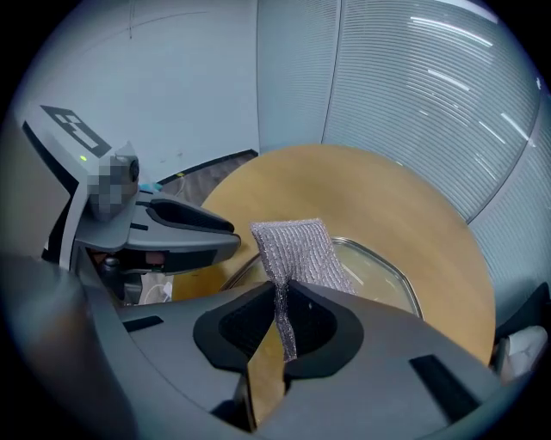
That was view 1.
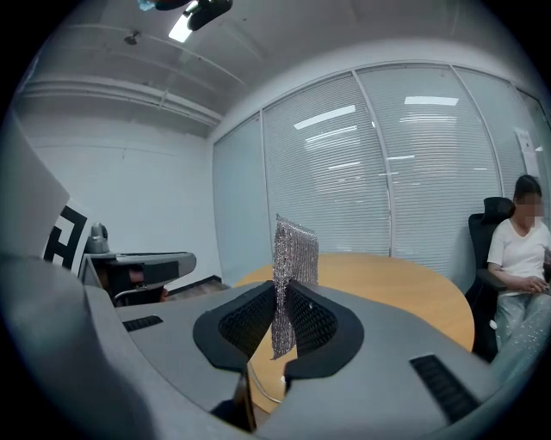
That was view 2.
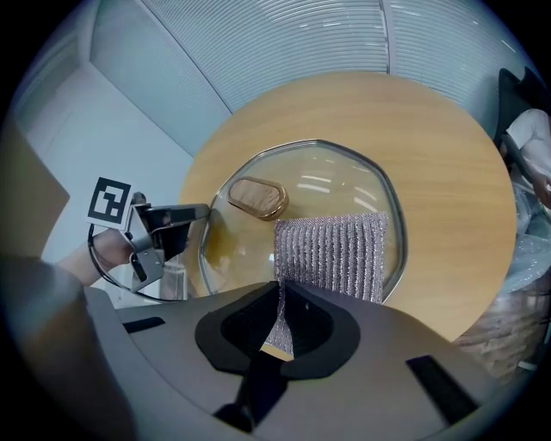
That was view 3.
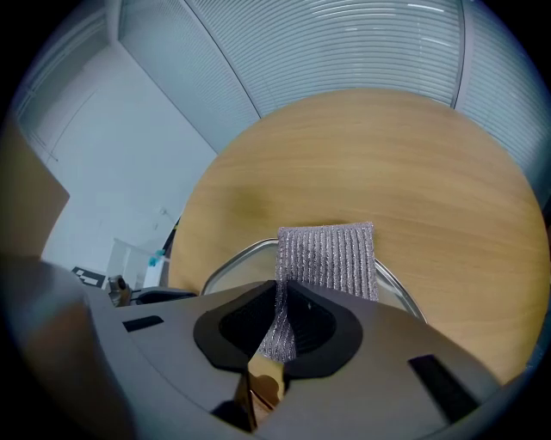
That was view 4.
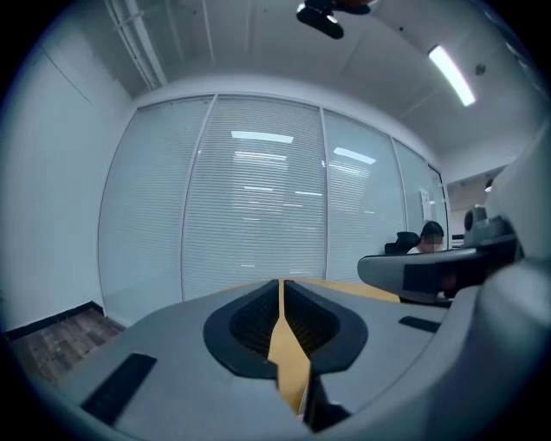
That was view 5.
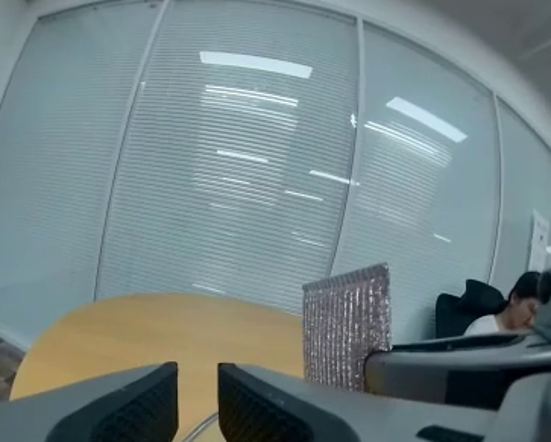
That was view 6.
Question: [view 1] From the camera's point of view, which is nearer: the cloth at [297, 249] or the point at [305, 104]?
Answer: the cloth at [297, 249]

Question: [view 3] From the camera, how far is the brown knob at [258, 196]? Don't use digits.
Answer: eleven centimetres

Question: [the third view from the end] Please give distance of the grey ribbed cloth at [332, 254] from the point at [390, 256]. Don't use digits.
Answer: seven centimetres

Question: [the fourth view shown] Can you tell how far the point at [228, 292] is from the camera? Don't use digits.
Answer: eight centimetres

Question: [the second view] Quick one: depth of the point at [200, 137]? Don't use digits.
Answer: one hundred seventy-three centimetres

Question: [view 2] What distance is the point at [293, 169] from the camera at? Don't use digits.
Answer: one hundred eight centimetres

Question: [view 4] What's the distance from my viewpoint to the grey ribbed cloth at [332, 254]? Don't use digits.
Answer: eleven centimetres

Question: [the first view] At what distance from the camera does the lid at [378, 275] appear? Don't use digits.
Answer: seventeen centimetres

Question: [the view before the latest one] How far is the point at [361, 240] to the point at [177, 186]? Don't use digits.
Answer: one hundred forty-seven centimetres

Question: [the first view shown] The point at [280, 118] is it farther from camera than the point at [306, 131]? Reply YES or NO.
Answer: YES

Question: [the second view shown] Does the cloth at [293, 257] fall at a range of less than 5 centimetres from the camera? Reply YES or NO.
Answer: NO

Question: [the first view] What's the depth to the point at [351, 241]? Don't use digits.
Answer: twenty centimetres

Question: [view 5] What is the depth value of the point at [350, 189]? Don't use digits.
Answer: ninety-six centimetres

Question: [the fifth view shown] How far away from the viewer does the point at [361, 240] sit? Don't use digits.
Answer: ninety-four centimetres

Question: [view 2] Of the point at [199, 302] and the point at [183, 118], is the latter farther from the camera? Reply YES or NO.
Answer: YES

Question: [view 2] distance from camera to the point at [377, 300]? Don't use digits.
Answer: thirty-three centimetres

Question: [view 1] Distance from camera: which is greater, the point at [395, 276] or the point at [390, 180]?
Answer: the point at [390, 180]

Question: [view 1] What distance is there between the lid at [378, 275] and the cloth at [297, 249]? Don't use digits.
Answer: sixteen centimetres

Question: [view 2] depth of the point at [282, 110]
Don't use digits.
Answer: one hundred seven centimetres

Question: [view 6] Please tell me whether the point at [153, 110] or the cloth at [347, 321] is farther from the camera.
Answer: the point at [153, 110]

